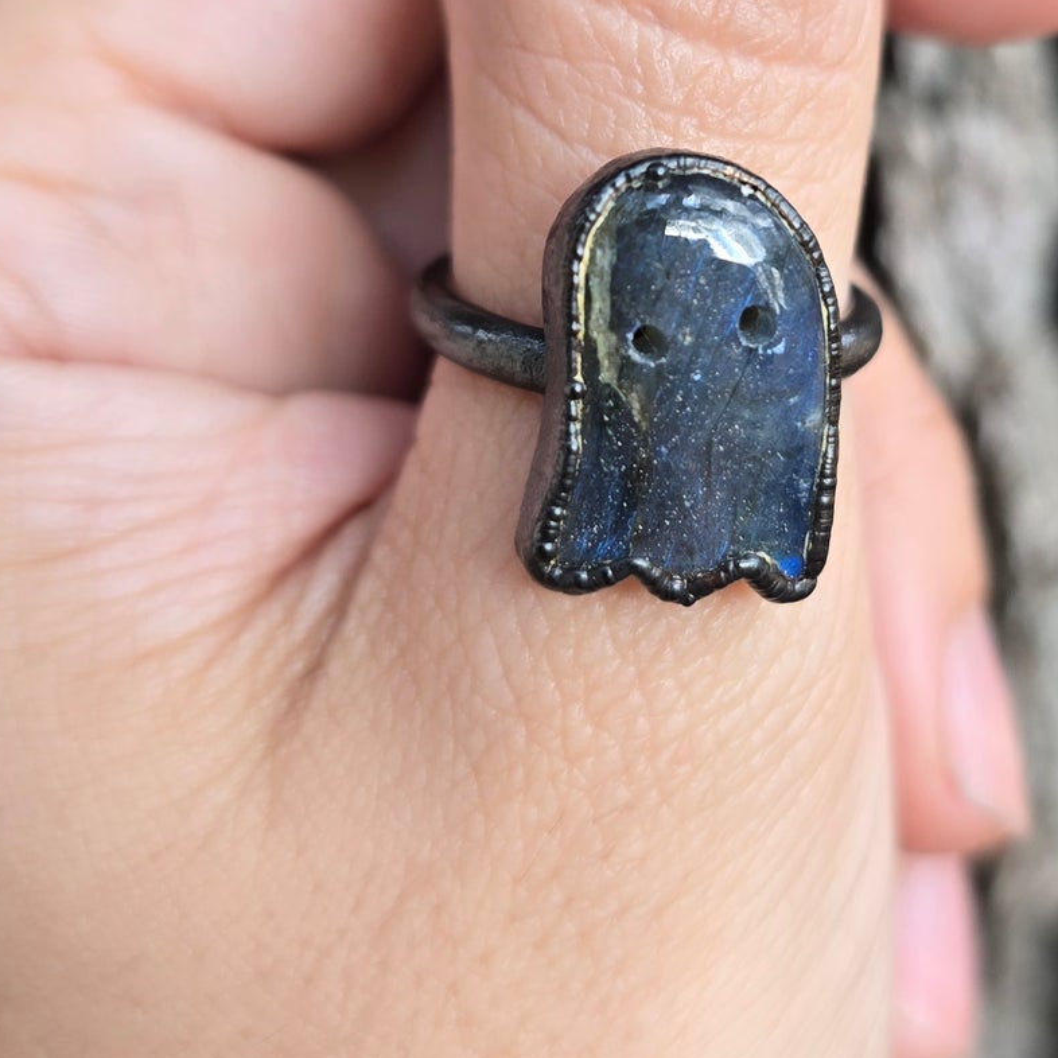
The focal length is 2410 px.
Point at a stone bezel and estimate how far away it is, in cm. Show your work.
Pixel: (575, 395)
Endpoints: (641, 154), (672, 601)
Size in the image = sqrt((672 - 641)^2 + (601 - 154)^2) = 448 px
True size: about 2.0 cm
Distance from the camera = focal length * true size / size in the image = 2410 * 2.0 / 448 = 10.8 cm
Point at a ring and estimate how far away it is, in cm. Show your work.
Pixel: (673, 381)
Endpoints: (642, 155), (701, 595)
Size in the image = sqrt((701 - 642)^2 + (595 - 155)^2) = 444 px
True size: about 2.0 cm
Distance from the camera = focal length * true size / size in the image = 2410 * 2.0 / 444 = 10.9 cm
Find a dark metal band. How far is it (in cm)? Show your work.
Pixel: (529, 343)
Endpoints: (413, 325), (876, 341)
Size in the image = sqrt((876 - 413)^2 + (341 - 325)^2) = 463 px
True size: about 2.1 cm
Distance from the camera = focal length * true size / size in the image = 2410 * 2.1 / 463 = 10.9 cm
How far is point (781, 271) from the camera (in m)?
0.108
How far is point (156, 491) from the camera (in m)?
0.116
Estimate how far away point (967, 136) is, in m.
0.152
